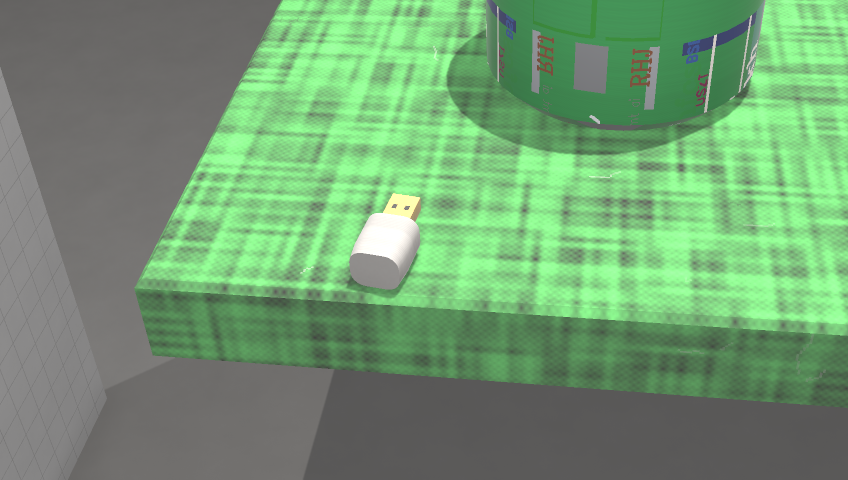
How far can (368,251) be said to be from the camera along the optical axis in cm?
29.7

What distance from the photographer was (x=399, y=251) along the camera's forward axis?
0.298 metres

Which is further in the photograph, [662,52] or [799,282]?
[662,52]

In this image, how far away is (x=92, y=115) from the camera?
62.00 inches

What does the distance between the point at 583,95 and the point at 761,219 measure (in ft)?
0.213

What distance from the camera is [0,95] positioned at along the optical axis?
0.916 meters

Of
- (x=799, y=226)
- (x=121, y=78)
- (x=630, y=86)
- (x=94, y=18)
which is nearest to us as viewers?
(x=799, y=226)

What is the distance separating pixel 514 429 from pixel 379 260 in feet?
2.725

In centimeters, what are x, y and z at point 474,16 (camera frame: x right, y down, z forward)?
(1.9, -8.2, 41.8)

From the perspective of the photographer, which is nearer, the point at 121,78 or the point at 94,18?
the point at 121,78

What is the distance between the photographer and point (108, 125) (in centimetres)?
155.3

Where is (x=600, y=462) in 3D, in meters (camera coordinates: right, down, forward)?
(0.165, 0.208, 1.066)

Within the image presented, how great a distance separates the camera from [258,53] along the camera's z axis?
404 mm

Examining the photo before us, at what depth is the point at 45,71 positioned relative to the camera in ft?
5.491

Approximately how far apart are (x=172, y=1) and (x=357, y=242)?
1.620 metres

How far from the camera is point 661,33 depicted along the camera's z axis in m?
0.328

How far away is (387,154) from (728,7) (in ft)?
0.360
